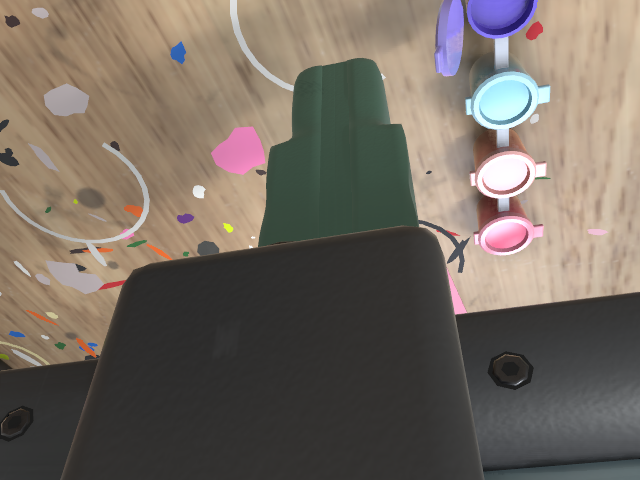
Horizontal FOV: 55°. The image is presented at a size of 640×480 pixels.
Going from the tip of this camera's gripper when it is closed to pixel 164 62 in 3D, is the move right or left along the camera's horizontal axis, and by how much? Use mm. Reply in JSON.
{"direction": "left", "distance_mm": 59}

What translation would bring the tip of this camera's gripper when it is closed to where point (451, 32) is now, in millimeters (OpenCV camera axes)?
(29, -23, 9)

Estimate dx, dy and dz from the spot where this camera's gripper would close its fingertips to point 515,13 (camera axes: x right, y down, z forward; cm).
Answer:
(5.1, -3.4, 2.5)

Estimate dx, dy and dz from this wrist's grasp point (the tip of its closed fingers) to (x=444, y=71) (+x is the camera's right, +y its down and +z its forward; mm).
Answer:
(27, -13, 12)

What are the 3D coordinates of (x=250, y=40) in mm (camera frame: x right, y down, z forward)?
(-23, -65, 200)

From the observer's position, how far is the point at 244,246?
268 millimetres

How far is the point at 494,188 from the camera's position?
0.22m

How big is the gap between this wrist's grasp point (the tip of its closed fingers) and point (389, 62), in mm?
59

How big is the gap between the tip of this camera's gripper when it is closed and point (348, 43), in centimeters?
5.5

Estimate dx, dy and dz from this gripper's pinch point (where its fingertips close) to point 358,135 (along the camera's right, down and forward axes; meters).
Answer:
(0.001, 0.012, -0.034)

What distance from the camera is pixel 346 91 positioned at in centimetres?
13.5

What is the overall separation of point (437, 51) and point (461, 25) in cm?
2.1

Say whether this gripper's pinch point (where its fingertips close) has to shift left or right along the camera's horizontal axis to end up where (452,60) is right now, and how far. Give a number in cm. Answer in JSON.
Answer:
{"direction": "right", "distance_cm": 3.0}

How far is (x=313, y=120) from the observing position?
12.9 centimetres

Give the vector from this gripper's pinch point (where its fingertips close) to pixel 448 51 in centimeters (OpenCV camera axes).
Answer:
(2.8, -1.8, 0.8)

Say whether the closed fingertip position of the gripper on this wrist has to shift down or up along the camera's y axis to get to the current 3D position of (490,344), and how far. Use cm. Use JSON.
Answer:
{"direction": "down", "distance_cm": 4.5}

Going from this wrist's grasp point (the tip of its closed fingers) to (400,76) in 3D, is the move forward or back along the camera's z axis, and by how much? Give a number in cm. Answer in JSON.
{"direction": "forward", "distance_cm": 5.3}

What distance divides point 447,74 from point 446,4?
0.02 metres

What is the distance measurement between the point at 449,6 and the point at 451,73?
0.02 meters

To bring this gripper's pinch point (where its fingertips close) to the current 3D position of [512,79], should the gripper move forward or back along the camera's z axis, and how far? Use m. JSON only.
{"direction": "forward", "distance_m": 0.032}
